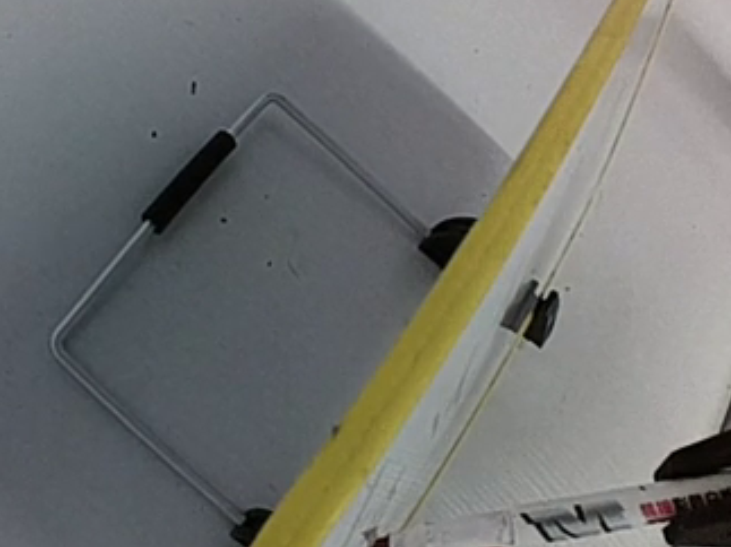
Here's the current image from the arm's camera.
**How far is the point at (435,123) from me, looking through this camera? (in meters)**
0.389 m, roughly.

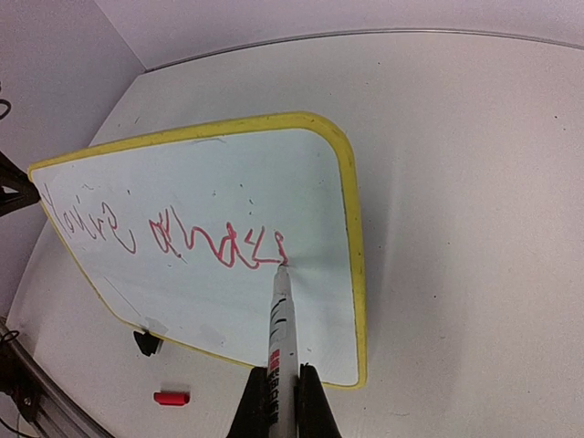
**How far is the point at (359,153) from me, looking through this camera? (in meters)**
0.361 m, roughly.

